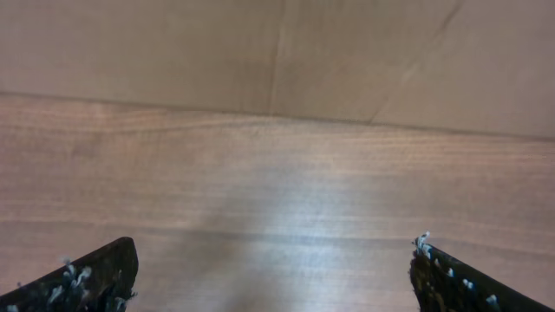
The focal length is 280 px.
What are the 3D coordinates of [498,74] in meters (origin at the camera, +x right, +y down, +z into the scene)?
(0.234, -0.088, 0.297)

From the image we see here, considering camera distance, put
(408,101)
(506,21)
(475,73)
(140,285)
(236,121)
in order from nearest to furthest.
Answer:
(506,21) < (475,73) < (140,285) < (408,101) < (236,121)

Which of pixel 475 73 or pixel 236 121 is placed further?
pixel 236 121

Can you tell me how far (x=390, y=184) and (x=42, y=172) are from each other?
45.6 centimetres

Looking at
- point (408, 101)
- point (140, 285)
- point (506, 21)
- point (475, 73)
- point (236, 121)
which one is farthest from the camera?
point (236, 121)

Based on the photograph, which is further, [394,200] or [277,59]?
[394,200]

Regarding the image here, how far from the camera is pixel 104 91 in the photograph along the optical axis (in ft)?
1.219

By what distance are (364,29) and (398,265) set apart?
10.79 inches

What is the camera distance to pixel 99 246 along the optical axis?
331 millimetres

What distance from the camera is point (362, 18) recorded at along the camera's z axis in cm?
24.3

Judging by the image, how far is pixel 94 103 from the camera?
0.396 m

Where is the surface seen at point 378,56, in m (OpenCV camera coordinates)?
(0.102, -0.101, 0.284)

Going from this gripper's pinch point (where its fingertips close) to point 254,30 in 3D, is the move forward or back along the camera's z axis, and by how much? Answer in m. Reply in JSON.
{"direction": "forward", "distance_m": 0.167}

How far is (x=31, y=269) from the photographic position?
1.044 ft

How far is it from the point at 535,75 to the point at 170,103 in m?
0.434

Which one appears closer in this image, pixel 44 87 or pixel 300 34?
pixel 300 34

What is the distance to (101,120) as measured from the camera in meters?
0.387

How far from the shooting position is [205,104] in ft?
1.274

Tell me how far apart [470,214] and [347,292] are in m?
0.198

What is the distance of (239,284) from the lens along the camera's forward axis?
1.070ft

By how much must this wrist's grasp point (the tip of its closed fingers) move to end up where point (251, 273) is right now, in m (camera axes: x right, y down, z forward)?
(-0.031, 0.104, 0.236)

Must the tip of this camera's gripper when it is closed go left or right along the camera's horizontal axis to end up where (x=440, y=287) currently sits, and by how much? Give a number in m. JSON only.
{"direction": "right", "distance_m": 0.048}

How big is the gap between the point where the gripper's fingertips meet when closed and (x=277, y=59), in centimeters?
24.3

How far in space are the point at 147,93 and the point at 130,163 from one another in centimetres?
9.5

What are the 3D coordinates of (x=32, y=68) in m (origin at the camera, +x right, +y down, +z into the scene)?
(-0.297, -0.106, 0.337)

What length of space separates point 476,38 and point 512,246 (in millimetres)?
277

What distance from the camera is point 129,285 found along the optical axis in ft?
0.300
